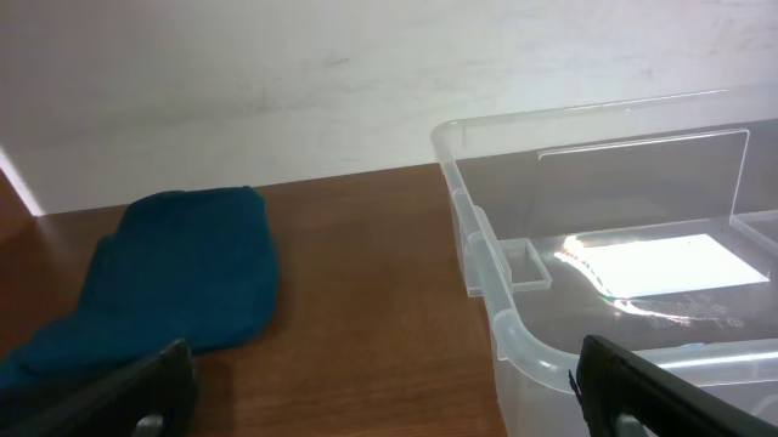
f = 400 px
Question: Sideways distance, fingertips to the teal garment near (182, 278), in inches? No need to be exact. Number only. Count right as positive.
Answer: -8

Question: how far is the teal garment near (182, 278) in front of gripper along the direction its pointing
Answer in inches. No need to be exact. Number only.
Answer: 9

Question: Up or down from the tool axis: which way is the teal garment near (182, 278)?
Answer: down

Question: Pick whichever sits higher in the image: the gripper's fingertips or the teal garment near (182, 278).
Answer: the teal garment near (182, 278)

